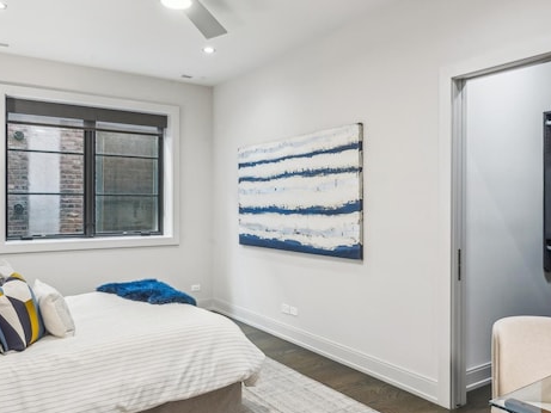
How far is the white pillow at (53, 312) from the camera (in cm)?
238.9
